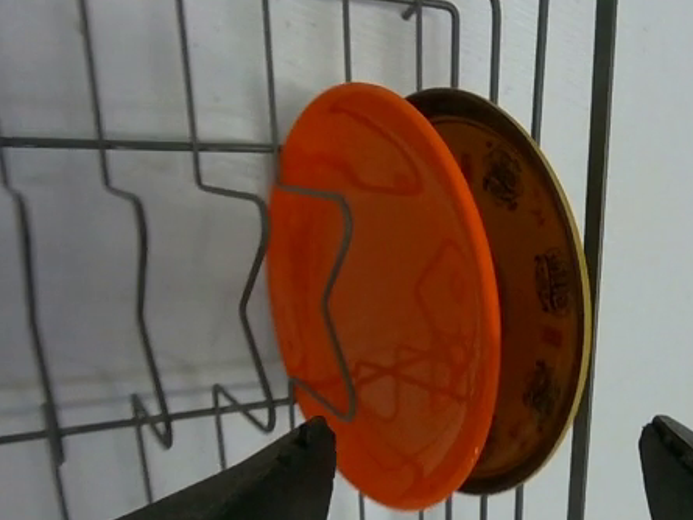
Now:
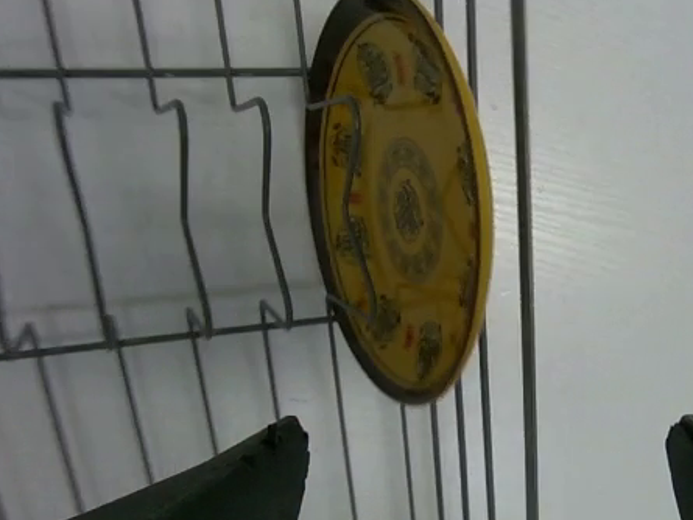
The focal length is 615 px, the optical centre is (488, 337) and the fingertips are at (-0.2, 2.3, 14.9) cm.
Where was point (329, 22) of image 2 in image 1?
[306, 114]
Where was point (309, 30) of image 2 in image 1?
[281, 106]
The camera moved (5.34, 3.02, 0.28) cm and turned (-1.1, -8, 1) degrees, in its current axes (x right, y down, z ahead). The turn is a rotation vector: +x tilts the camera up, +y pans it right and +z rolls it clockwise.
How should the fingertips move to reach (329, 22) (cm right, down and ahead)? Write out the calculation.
In image 1: (306, 114)
Lens distortion: small
With the camera's turn undone = (306, 114) rotated by (1.1, 8, -1) degrees = (391, 110)
Shift in y = 110 − 22 = 88 px
Pixels from centre = 110 − 337 = -227 px
Depth = (focal length × move down − pixels from centre × move ahead) ÷ shift = (615 × 3.02 − (-227) × 0.28) ÷ 88 = (1857.3 − (-63.56)) ÷ 88 = 1920.86 ÷ 88 = 21.8 cm
Right of the camera = (x − centre x) × depth ÷ focal length = (329 − 488) × 21.8 ÷ 615 = -5.6 cm
Down from the camera = (y − centre y) × depth ÷ focal length = (22 − 337) × 21.8 ÷ 615 = -11.2 cm
From the fingertips = (right, down, depth) − fingertips = (-5.6, -11.2, 21.8) − (-0.2, 2.3, 14.9) = (-5.4, -13.5, 6.9) cm
Would the fingertips close on that exact spot? no
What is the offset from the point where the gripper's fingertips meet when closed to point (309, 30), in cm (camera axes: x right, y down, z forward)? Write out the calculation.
In image 1: (281, 106)
Lens distortion: small
With the camera's turn undone = (281, 106) rotated by (1.1, 8, -1) degrees = (368, 104)
Shift in y = 104 − 30 = 74 px
Pixels from centre = 104 − 337 = -233 px
Depth = (focal length × move down − pixels from centre × move ahead) ÷ shift = (615 × 3.02 − (-233) × 0.28) ÷ 74 = (1857.3 − (-65.24)) ÷ 74 = 1922.54 ÷ 74 = 26.0 cm
Right of the camera ≈ -7.7 cm
Down from the camera ≈ -13.1 cm
From the fingertips = (right, down, depth) − fingertips = (-7.7, -13.1, 26.0) − (-0.2, 2.3, 14.9) = (-7.5, -15.4, 11.1) cm
Would the fingertips close on that exact spot? no
